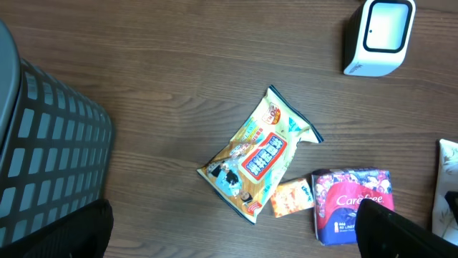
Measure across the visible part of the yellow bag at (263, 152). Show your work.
True span ≈ 20.3 cm
Endpoints: (223, 199), (298, 112)
Span in pixels = √((298 − 223)² + (199 − 112)²) = 115 px
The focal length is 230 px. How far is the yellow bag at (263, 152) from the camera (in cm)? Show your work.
Depth = focal length × true span / span in pixels = 230 × 20.3 / 115 = 40.6 cm
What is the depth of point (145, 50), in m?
0.465
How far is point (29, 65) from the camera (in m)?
0.227
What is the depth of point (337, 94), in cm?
46.3
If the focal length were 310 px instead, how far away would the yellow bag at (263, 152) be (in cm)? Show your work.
Depth = focal length × true span / span in pixels = 310 × 20.3 / 115 = 54.7 cm
